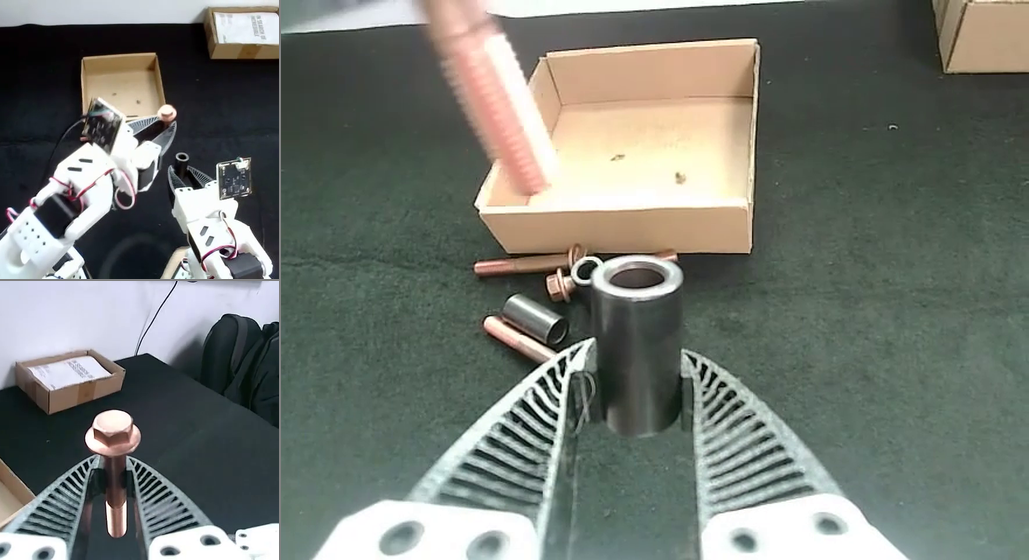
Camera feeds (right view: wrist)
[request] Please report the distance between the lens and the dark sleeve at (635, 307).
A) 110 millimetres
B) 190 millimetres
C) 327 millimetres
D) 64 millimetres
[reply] A
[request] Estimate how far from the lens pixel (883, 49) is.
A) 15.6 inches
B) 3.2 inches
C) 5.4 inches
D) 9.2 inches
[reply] A
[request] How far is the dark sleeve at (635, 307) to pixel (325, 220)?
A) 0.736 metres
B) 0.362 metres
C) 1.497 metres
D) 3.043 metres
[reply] B
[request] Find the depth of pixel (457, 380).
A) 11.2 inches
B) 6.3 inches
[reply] A
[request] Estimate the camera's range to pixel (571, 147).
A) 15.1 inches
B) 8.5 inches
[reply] A
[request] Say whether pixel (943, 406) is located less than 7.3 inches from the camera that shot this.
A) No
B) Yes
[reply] A
